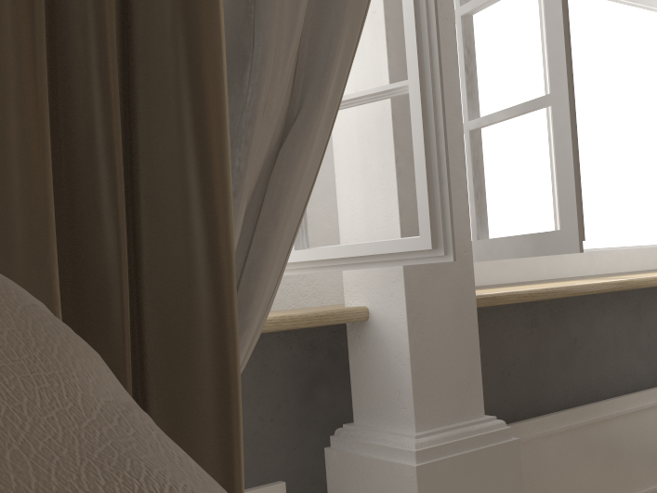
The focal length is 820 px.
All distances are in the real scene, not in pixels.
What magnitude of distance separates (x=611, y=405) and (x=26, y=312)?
7.84 feet

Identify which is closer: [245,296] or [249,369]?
[245,296]

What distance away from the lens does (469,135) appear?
1.96m

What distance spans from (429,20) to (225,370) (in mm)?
869

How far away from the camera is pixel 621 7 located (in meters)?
3.04

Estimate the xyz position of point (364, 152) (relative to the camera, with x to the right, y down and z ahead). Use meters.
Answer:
(0.08, -0.20, 1.72)

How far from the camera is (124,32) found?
91 centimetres

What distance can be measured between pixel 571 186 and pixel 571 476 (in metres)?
1.02

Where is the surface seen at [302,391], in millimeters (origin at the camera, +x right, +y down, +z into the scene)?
(-61, 337, 1909)

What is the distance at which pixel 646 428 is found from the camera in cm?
252

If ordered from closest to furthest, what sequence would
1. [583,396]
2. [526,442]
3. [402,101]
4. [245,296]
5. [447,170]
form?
1. [245,296]
2. [447,170]
3. [402,101]
4. [526,442]
5. [583,396]

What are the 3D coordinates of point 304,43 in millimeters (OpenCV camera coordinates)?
(-33, -279, 1152)

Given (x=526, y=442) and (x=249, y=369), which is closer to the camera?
(x=249, y=369)

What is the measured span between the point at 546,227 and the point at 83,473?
263 centimetres

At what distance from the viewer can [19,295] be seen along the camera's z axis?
292 millimetres

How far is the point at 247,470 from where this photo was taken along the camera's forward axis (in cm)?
181

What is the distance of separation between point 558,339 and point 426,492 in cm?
105

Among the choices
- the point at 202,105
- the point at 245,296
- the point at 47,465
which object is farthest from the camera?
the point at 245,296

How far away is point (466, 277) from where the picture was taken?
5.72ft

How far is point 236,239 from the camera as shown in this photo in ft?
3.22

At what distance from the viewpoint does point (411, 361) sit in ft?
5.35

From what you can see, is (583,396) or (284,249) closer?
(284,249)

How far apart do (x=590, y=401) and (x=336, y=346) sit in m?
1.01
